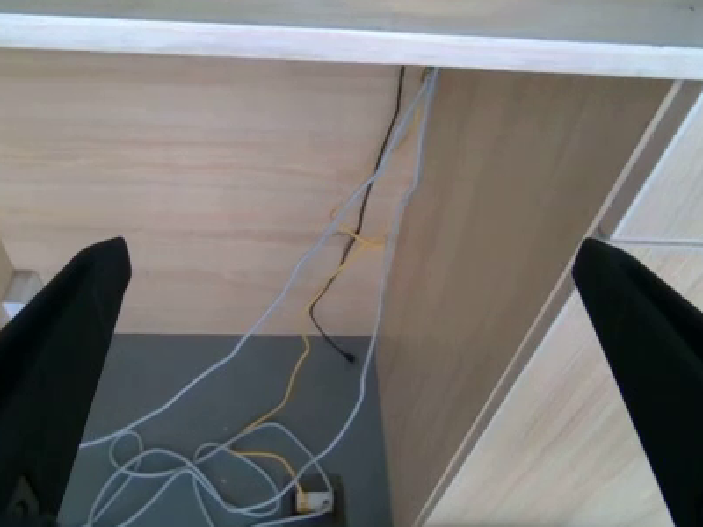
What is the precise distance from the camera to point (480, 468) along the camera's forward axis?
71.6 cm

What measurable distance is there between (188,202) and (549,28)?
79.1cm

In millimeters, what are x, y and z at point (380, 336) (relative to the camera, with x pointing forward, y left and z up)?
(1202, -58, -150)

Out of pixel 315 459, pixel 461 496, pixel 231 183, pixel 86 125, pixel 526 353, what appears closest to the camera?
pixel 526 353

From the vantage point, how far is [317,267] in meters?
1.133

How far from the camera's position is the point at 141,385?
3.830ft

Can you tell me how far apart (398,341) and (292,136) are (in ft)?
1.304

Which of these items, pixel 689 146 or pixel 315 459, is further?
pixel 315 459

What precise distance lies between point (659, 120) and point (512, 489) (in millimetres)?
546

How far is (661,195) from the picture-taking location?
39.2cm

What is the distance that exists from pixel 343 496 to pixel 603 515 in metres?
0.439

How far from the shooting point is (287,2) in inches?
12.11

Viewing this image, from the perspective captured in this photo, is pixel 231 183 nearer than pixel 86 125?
No

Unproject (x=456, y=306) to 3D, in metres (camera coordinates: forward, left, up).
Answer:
(0.754, -0.131, -0.055)

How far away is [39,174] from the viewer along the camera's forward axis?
3.083ft

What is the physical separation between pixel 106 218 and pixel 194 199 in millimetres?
166

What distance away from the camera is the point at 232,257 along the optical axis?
1104mm

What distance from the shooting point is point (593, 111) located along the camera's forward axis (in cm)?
45.1

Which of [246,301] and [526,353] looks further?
[246,301]

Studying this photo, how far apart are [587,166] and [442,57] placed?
0.206 m

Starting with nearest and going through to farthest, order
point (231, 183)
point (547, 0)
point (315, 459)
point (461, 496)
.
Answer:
point (547, 0), point (461, 496), point (231, 183), point (315, 459)

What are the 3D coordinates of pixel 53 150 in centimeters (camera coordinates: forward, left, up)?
(90.9, 47.3, 17.9)

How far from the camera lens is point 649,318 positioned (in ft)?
0.348
